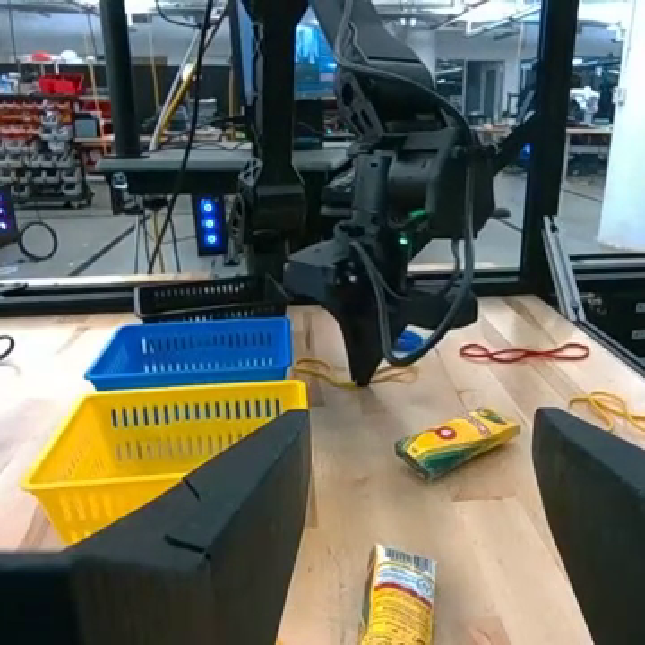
Q: What's the approach-axis offset to the yellow packet at column 402, row 572 from the fingertips?
A: about 5.2 inches
